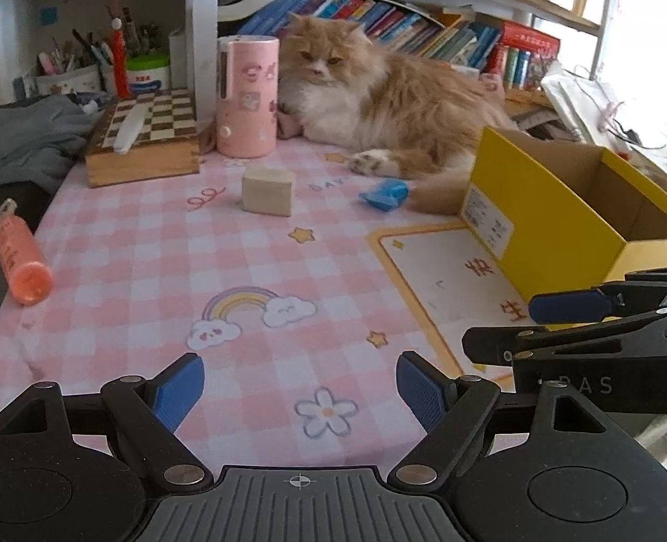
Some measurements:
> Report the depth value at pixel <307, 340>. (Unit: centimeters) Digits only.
29.0
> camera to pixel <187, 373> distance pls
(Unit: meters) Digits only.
0.117
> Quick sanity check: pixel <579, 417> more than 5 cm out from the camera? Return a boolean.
True
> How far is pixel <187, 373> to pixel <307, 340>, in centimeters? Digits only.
17.6
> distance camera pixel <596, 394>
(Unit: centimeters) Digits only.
11.4
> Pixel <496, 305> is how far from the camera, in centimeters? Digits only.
34.5
